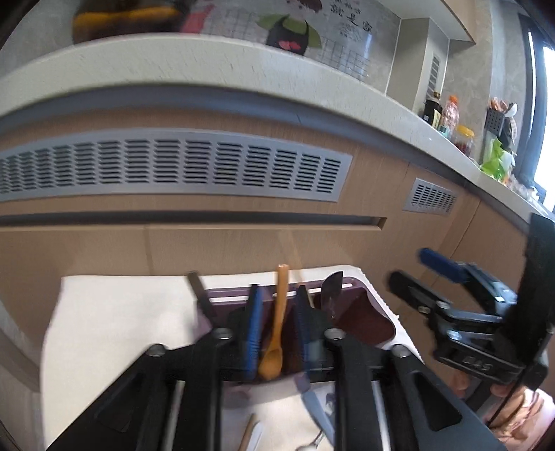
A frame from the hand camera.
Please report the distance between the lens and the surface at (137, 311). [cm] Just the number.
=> 23.6
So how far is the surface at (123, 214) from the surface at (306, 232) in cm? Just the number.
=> 28.3
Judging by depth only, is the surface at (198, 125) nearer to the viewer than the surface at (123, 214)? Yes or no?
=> Yes
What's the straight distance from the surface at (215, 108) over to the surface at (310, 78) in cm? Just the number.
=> 11.1
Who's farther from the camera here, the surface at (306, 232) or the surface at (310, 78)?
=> surface at (306, 232)
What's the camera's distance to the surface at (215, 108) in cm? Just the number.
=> 21.4
